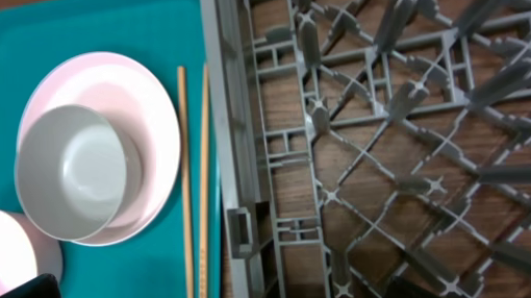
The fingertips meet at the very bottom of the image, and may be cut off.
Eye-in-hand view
the pale plate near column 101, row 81 left-right offset from the fingertips ... 4.7 in to the left
the teal tray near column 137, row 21 left-right offset from the fingertips ... 3.3 in to the left
the deeper bowl near column 78, row 167 left-right offset from the fingertips ... 5.7 in to the left
Aim at the pale plate image vertical direction ... Up
the teal tray height off gripper centerline, wrist view ... 2.6 in up
